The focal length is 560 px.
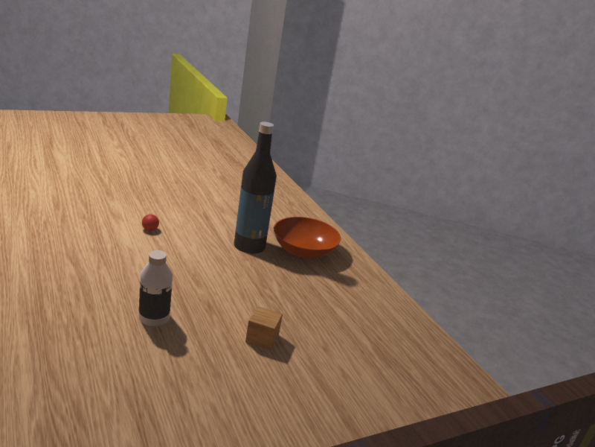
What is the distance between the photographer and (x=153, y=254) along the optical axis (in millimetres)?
990

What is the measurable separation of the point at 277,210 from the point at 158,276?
594mm

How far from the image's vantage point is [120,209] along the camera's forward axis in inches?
55.01

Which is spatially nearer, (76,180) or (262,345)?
(262,345)

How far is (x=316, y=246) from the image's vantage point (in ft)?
4.541

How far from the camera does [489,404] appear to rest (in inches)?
17.58

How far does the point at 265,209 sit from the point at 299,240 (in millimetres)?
165

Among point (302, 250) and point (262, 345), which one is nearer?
point (262, 345)

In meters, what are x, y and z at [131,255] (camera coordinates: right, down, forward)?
(-0.361, 0.069, 1.224)

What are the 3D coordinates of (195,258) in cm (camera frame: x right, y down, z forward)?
(-22.7, 7.8, 125.2)

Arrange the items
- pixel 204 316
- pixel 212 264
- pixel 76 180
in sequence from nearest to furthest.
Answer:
pixel 204 316 < pixel 212 264 < pixel 76 180

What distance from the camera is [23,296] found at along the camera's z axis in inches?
41.00

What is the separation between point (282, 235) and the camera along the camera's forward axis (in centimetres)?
137.5

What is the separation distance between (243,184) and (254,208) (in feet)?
0.196

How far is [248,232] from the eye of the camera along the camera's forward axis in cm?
128.5

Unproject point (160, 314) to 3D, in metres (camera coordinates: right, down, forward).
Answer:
(-0.248, 0.163, 1.020)

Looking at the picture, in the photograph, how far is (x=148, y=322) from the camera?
1.023m

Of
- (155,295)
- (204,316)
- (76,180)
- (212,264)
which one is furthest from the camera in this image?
(76,180)

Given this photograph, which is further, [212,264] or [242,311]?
[212,264]

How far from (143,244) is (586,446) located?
977mm

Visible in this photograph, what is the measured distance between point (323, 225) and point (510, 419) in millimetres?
987

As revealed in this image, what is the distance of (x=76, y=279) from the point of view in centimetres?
111.4

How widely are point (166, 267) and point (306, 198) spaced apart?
0.704 metres
